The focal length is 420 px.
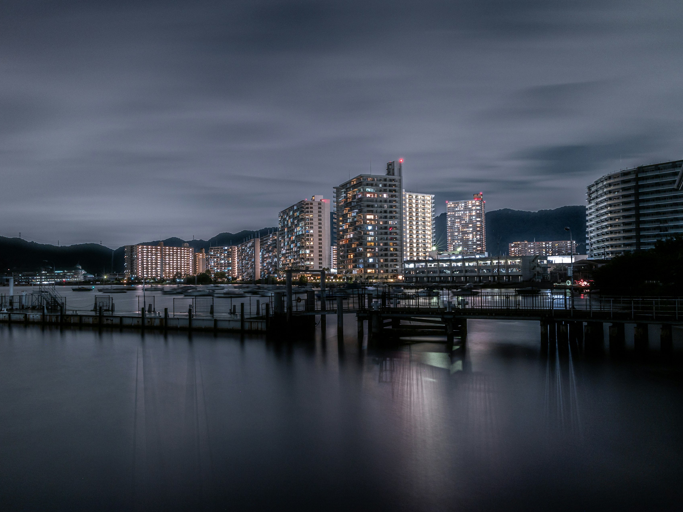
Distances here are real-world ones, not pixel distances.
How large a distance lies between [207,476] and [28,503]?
3.74 meters

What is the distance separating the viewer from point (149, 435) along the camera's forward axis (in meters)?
12.8

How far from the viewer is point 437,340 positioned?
2917 centimetres

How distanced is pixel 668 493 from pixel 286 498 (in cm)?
830

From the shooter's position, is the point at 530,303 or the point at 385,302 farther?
the point at 530,303

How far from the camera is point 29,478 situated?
10.2 m

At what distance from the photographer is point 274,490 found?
31.0 feet

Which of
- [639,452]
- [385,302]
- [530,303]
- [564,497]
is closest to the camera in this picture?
[564,497]

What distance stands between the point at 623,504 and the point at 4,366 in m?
29.2

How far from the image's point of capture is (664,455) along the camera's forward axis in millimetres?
10948

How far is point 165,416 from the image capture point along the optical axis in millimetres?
14519

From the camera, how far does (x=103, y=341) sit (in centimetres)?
3065

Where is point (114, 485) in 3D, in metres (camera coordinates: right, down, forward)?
(-5.34, 5.41, 9.77)

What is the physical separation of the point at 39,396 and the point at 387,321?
23.3m

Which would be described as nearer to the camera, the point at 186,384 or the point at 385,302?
the point at 186,384

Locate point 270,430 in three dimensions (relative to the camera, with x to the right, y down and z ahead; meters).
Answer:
(-2.27, 5.59, 13.32)

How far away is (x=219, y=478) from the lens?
989 centimetres

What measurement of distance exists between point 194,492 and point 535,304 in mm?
32756

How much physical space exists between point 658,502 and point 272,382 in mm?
14426

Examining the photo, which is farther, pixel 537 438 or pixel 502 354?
pixel 502 354

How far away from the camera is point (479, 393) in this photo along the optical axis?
54.9 ft

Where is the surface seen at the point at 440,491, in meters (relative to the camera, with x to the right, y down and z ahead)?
(2.20, 5.27, 9.31)

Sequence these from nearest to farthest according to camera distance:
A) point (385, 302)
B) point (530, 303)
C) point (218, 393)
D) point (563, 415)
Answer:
point (563, 415) < point (218, 393) < point (385, 302) < point (530, 303)
